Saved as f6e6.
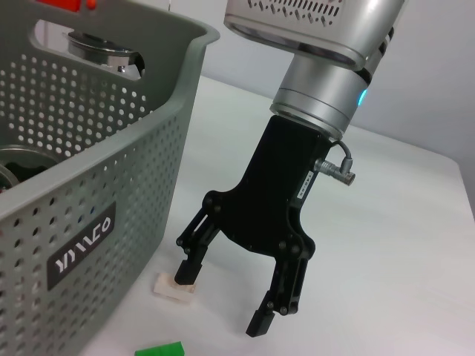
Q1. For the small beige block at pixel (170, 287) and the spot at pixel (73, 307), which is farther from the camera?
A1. small beige block at pixel (170, 287)

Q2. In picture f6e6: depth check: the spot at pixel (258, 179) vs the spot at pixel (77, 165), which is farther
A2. spot at pixel (258, 179)

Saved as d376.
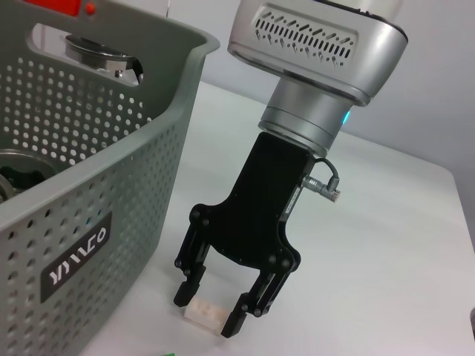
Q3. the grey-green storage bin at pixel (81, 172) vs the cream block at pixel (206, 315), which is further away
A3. cream block

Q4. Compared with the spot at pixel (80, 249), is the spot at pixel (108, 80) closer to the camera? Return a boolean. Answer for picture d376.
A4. False

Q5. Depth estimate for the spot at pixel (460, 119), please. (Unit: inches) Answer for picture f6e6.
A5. 30.5

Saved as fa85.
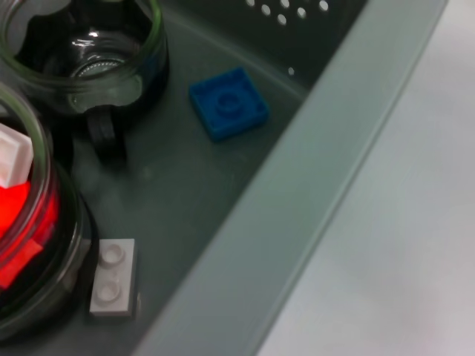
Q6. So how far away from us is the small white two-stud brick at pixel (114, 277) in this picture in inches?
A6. 7.6

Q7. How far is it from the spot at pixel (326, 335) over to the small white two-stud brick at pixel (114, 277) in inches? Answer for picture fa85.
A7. 3.7

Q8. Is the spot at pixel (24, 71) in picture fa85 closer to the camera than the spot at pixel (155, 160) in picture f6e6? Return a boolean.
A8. True

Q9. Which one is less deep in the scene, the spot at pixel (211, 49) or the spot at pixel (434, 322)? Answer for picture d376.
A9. spot at pixel (211, 49)

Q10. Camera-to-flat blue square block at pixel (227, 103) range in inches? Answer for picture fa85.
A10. 9.3

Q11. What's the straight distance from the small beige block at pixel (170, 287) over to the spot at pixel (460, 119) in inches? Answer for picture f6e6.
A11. 24.9

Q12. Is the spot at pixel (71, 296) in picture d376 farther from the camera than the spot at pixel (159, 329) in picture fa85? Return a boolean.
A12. True

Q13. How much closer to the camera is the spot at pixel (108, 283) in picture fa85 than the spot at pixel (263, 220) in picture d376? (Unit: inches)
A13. 3.9

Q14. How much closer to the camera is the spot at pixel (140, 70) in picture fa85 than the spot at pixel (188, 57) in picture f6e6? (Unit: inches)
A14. 3.2

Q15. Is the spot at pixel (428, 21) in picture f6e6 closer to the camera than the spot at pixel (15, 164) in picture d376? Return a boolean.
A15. False

